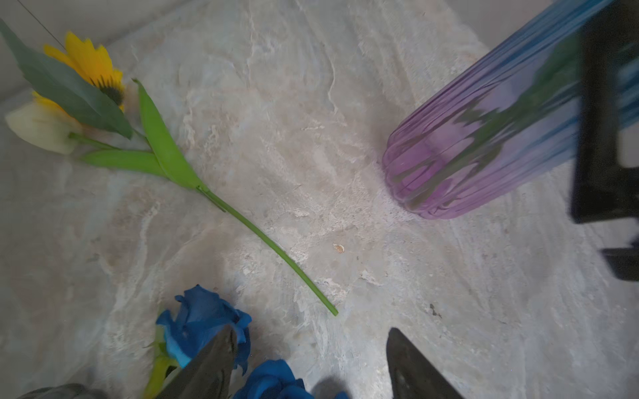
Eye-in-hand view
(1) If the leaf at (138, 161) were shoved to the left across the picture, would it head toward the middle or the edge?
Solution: the edge
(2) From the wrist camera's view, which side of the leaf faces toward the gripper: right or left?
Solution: right
